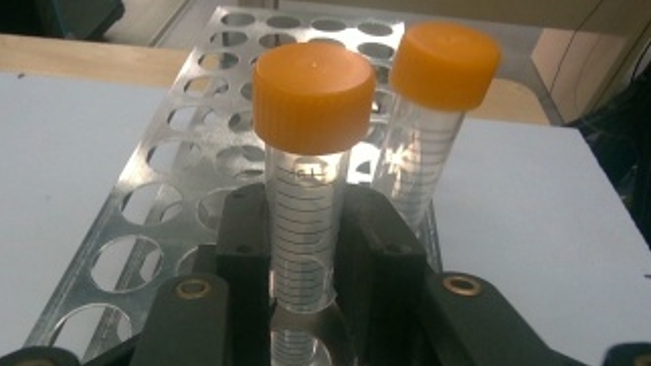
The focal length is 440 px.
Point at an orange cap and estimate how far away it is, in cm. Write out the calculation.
Pixel: (447, 55)
Edges: (397, 50), (489, 81)
Apparent span = √((489 − 397)² + (81 − 50)²) = 97 px
True span ≈ 2.0 cm
Depth = focal length × true span ÷ apparent span = 440 × 2.0 ÷ 97 = 9.1 cm
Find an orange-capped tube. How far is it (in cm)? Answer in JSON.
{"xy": [322, 100], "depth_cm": 6.4}
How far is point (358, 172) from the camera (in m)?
0.14
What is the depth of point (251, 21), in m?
0.22
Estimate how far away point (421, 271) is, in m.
0.07
